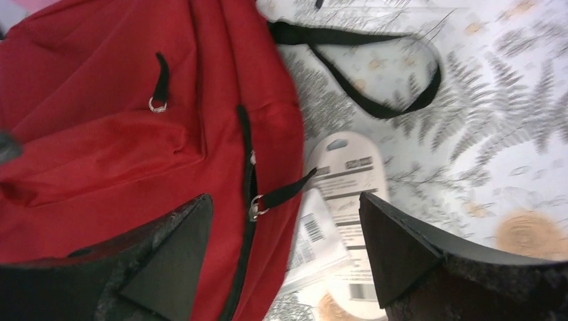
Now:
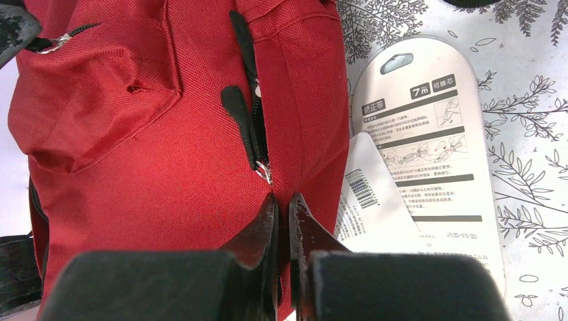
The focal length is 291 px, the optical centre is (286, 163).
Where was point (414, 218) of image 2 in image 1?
[348, 247]
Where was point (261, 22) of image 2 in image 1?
[256, 112]
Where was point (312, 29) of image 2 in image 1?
[291, 123]
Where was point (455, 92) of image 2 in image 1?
[372, 167]
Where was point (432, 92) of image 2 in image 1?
[359, 166]
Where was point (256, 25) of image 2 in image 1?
[253, 114]
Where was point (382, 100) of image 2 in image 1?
[327, 167]
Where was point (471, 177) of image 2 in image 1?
hidden
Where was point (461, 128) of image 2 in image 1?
[376, 189]
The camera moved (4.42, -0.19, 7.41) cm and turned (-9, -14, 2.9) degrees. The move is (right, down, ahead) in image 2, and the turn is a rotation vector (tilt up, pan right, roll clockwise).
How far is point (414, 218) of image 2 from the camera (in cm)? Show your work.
Same point in image 1: (348, 247)
Lens distortion: small
Without the rotation = (348, 247) rotated by (9, 14, -2.9) degrees = (428, 199)
Shift in y = 199 − 218 = -19 px
Pixels from centre = 199 − 163 = 36 px
Depth = (focal length × move down − pixels from centre × move ahead) ÷ shift = (291 × (-0.19) − 36 × 7.41) ÷ (-19) = (-55.29 − 266.76) ÷ (-19) = -322.05 ÷ (-19) = 16.9 cm
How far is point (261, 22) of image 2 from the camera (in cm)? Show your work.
Same point in image 1: (256, 112)
Lens distortion: small
Without the rotation = (256, 112) rotated by (9, 14, -2.9) degrees = (324, 62)
Shift in x = 324 − 261 = 63 px
Pixels from centre = 324 − 286 = 38 px
Depth = (focal length × move right − pixels from centre × move ahead) ÷ shift = (291 × 4.42 − 38 × 7.41) ÷ 63 = (1286.22 − 281.58) ÷ 63 = 1004.64 ÷ 63 = 15.9 cm
